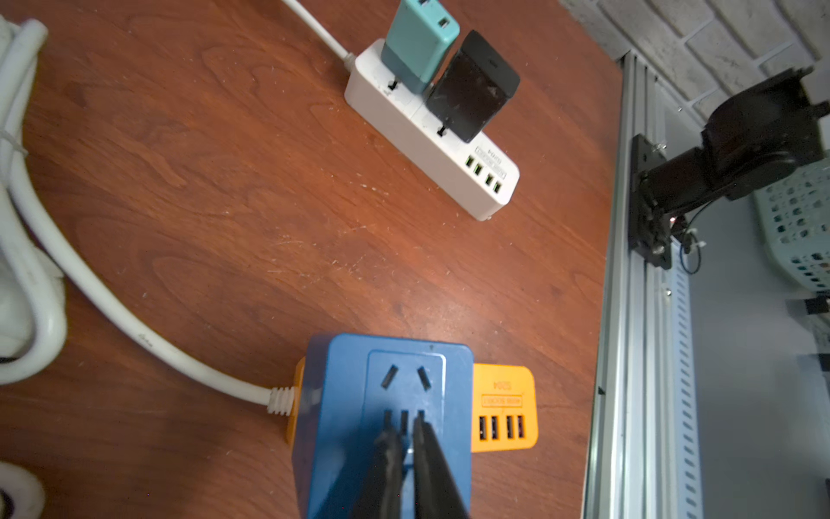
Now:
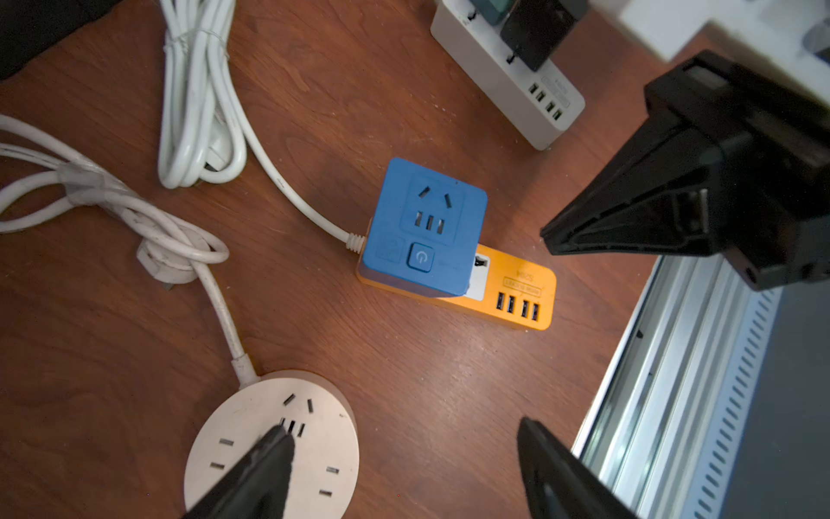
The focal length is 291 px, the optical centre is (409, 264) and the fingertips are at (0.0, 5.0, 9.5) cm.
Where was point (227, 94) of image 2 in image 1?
[19, 224]
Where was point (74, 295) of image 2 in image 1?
out of view
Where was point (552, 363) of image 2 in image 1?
[539, 465]
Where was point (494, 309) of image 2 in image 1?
[479, 442]
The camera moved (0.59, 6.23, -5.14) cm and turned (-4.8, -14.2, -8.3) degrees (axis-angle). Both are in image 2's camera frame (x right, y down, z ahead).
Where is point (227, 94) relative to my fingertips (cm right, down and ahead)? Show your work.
In image 1: (19, 224)
Lens distortion: small, but non-square pixels can throw off triangulation
Estimated depth ≈ 19.6 cm
Right of the camera ≈ -12.3 cm
Down from the camera ≈ -10.8 cm
Offset = (right, down, depth) - fingertips = (-12.3, -10.8, 19.6) - (0.0, 5.0, 9.5) = (-12.3, -15.8, 10.1) cm
Between the fingers? no
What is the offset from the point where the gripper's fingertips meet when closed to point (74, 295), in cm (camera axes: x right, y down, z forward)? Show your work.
In image 1: out of view, so can't triangulate
Estimated depth ≈ 19.3 cm
Right of the camera ≈ -22.4 cm
Down from the camera ≈ 1.9 cm
Offset = (right, down, depth) - fingertips = (-22.4, 1.9, 19.3) - (0.0, 5.0, 9.5) = (-22.4, -3.1, 9.8) cm
Between the fingers? no
